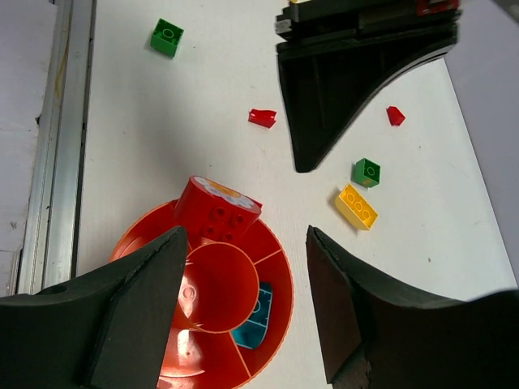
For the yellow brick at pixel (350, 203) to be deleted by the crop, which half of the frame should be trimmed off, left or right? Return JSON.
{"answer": "right"}
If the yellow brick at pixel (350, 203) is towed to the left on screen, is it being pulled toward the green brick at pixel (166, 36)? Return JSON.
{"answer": "yes"}
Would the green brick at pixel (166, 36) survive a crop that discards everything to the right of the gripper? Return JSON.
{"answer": "yes"}
